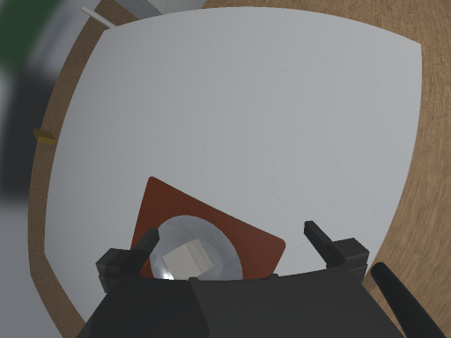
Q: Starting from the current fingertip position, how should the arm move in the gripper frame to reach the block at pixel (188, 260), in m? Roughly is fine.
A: left by 0.06 metres, down by 0.11 metres, forward by 0.12 metres
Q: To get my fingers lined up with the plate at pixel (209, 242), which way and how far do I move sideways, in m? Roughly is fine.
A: left by 0.03 metres
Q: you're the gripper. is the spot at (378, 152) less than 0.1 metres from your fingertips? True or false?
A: false
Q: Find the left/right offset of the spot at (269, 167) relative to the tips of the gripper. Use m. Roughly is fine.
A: right by 0.06 metres
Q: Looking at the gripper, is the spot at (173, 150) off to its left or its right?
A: left
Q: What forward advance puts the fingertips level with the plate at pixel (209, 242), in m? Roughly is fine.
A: 0.15 metres
